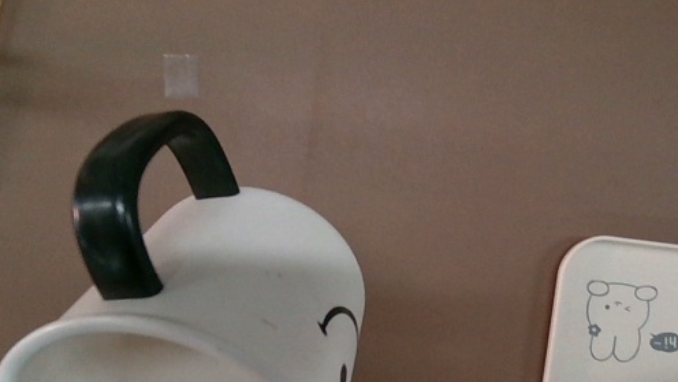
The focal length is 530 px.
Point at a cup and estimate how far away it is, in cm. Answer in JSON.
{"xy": [212, 333], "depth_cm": 11.4}
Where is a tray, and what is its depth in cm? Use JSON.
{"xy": [673, 347], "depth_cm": 41.9}
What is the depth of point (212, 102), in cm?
37.0
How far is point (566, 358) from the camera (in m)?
0.408
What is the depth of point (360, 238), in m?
0.388
